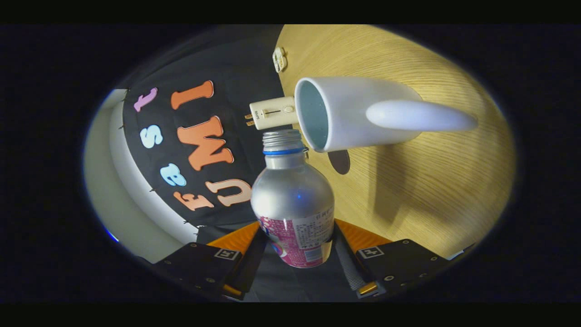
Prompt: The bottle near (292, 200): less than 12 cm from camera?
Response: yep

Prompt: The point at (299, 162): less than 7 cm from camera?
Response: nope

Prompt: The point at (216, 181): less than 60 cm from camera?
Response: nope

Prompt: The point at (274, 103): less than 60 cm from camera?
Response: yep

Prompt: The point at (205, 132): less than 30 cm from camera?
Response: nope

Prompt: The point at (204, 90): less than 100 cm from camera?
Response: yep

